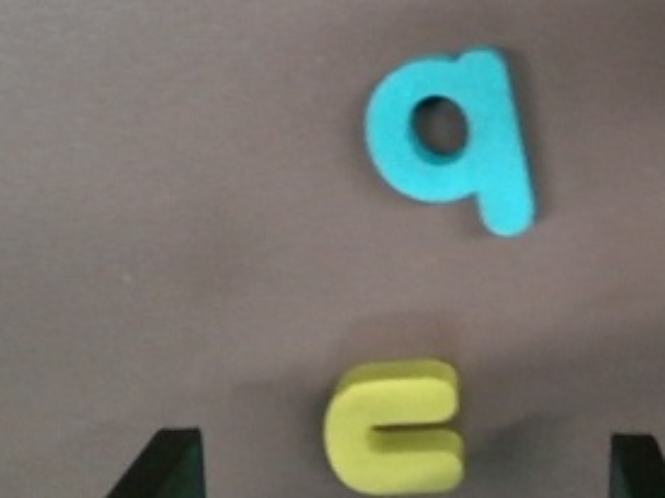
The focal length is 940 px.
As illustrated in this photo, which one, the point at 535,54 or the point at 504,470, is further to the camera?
the point at 504,470

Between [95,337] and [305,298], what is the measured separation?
0.040 meters

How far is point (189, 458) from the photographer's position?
15.8cm

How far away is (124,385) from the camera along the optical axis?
0.186 metres

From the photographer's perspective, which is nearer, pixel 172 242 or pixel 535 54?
pixel 535 54

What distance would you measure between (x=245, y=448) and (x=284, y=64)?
74 millimetres

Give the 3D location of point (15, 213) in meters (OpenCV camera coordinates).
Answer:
(-0.056, -0.007, 0.177)

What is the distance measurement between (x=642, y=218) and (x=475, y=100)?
0.124 ft

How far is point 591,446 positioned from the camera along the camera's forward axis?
17.6cm

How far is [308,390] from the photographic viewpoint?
0.181 meters

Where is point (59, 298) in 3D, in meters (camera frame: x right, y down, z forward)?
(-0.049, 0.008, 0.182)

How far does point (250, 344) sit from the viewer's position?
17.9 centimetres

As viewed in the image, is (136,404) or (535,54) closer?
(535,54)

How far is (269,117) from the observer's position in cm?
16.3

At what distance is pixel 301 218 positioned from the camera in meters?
0.169

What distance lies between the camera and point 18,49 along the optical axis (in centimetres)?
16.6

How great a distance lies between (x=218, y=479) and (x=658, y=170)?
0.334 ft

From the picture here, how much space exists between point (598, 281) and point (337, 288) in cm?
4.7

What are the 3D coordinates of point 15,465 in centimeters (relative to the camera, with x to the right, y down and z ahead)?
(-5.9, 4.0, 19.5)

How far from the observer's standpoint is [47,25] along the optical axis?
164 millimetres

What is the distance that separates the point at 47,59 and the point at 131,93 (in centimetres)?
1.5
